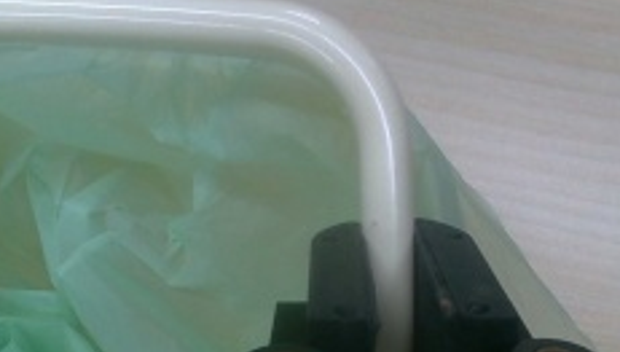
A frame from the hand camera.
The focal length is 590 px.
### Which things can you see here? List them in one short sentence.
There is a pale green plastic bag, a curved cream-coloured bar, black gripper fingers and a pale surface with a wood-like grain.

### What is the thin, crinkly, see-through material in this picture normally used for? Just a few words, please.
Holding or carrying things, or lining a bin

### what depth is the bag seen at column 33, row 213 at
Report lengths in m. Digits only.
0.167

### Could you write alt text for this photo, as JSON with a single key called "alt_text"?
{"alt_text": "A black gripper around a glossy, cream-coloured curved bar, with crumpled pale green plastic beneath it and a light wood-grain surface behind."}

